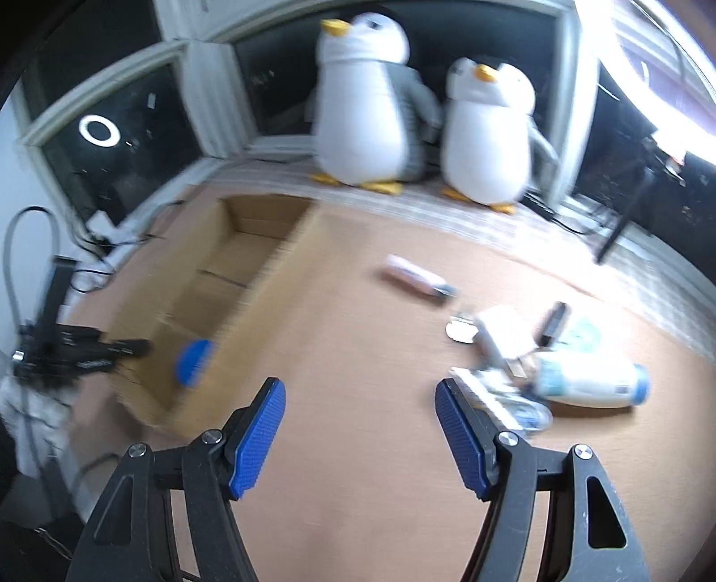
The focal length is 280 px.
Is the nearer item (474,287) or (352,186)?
(474,287)

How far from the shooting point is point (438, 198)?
1.187 feet

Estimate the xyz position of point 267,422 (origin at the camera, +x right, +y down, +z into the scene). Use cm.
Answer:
(-3.3, 3.9, 8.8)

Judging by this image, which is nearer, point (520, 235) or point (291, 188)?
point (520, 235)

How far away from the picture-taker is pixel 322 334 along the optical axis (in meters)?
0.26

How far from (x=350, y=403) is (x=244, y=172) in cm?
52.9

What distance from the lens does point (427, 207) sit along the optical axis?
353 mm

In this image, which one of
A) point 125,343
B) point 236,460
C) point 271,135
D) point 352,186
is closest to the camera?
point 236,460

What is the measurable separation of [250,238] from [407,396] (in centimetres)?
28.2

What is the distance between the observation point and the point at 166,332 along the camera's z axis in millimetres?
275

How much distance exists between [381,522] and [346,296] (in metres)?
0.21

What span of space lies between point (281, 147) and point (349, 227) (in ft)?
1.23

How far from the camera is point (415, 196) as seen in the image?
370mm

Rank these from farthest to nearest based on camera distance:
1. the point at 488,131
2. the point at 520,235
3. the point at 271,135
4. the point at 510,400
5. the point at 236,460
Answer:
the point at 271,135, the point at 520,235, the point at 488,131, the point at 510,400, the point at 236,460

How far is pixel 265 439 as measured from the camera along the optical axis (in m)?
0.08

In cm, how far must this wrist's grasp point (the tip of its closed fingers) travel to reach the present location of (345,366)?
10.8

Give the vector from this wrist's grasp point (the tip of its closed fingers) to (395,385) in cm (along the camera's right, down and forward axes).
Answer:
(2.8, 2.5, 9.2)

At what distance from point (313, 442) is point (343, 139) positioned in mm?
366

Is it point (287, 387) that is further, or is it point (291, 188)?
point (291, 188)

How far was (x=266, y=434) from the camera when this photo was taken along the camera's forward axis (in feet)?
0.28

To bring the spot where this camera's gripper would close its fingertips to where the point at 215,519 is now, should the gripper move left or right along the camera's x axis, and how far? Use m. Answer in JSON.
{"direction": "left", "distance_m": 0.033}

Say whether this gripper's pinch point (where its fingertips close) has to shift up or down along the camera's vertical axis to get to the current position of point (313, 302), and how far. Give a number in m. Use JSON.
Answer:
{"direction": "up", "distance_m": 0.045}

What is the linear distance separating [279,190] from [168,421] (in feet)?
1.30

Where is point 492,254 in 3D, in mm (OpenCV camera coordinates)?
(153, -65, 288)

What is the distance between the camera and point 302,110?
474 millimetres

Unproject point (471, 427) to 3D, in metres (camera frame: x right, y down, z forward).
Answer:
(0.033, 0.034, 0.071)

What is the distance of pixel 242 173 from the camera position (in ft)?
1.65
